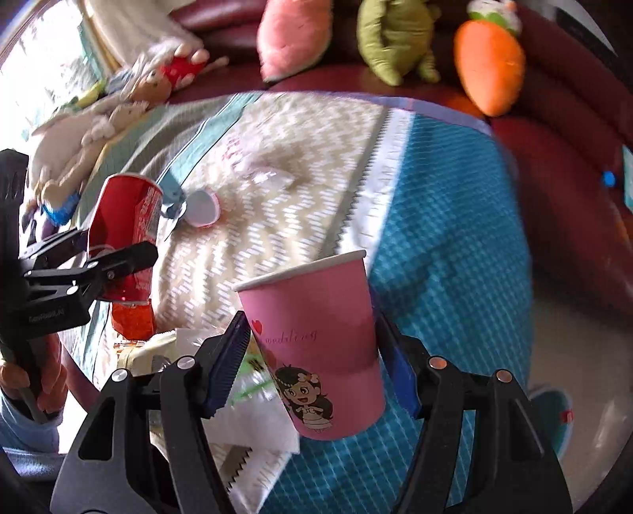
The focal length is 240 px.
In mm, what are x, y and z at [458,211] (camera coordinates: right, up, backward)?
(188, 57, -270)

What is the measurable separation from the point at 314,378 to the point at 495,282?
0.254 meters

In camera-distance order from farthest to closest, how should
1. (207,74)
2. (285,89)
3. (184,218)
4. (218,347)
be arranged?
(207,74)
(285,89)
(184,218)
(218,347)

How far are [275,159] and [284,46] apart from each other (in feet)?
1.869

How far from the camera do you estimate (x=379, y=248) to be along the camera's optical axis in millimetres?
266

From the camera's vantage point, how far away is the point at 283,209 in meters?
0.309

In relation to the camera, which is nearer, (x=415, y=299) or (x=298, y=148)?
(x=415, y=299)

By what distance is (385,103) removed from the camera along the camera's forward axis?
396 millimetres

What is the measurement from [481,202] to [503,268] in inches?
3.91

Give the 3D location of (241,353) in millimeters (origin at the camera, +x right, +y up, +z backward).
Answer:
(-33, -45, -103)

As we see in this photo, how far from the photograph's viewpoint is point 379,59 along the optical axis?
1.649 ft

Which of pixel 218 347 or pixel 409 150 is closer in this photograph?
pixel 218 347

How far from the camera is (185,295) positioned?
0.272 meters

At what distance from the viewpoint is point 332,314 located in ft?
0.298

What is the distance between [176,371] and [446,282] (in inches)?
10.16

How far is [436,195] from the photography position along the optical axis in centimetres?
28.5

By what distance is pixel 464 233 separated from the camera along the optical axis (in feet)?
0.841

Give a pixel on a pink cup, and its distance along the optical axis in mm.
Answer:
(316, 336), 91 mm
